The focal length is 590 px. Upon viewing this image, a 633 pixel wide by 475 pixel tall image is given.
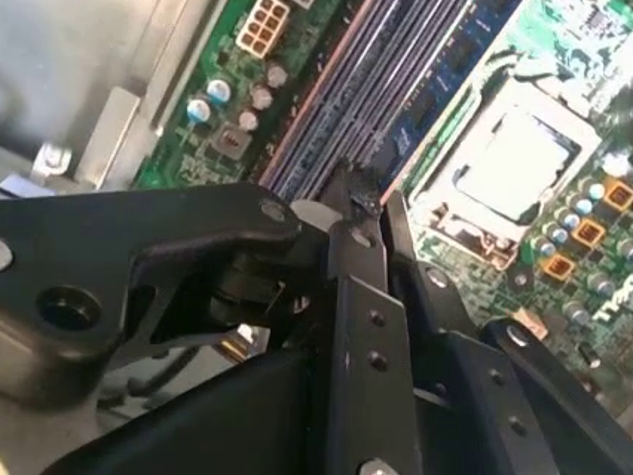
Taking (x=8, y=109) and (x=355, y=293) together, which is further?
(x=8, y=109)

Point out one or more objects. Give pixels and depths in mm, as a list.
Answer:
- long black memory sockets [416,15]: 192 mm

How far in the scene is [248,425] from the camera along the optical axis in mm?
73

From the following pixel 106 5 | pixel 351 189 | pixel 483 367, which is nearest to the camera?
pixel 483 367

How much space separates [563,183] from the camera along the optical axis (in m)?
0.222

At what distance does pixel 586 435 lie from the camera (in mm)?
93

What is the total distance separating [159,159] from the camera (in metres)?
0.217

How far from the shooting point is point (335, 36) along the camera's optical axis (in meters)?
0.189

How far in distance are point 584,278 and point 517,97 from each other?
0.294ft

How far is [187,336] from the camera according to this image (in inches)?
4.03

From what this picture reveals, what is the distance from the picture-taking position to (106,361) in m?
0.070

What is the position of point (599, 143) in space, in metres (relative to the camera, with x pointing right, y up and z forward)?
(0.107, 0.036, 0.218)

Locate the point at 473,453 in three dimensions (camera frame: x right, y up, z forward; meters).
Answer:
(0.021, -0.029, 0.079)

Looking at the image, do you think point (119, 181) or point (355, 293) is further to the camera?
point (119, 181)

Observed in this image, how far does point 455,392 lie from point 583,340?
0.659 ft

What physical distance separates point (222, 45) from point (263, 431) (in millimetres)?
155

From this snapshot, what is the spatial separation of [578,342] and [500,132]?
0.112 m

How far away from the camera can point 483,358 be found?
3.73 inches
